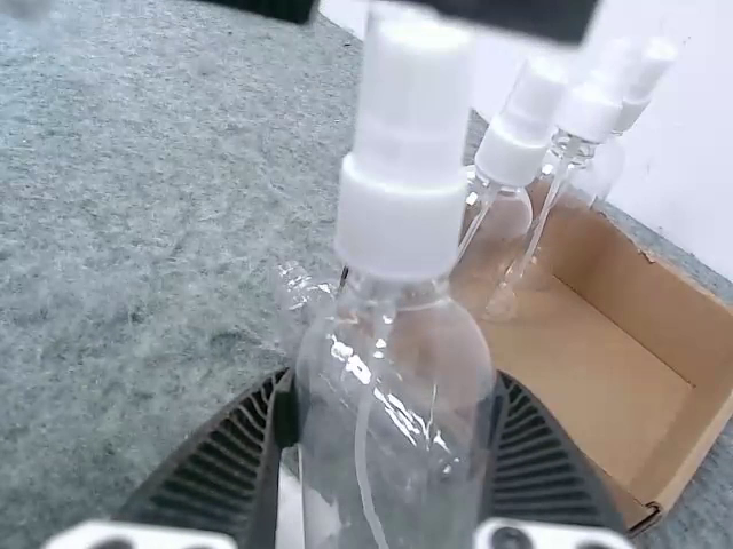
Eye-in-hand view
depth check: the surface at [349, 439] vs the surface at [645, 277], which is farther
surface at [645, 277]
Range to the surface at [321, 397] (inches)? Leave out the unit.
4.5
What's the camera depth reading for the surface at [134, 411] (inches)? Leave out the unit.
8.6
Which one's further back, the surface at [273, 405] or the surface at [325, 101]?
surface at [325, 101]
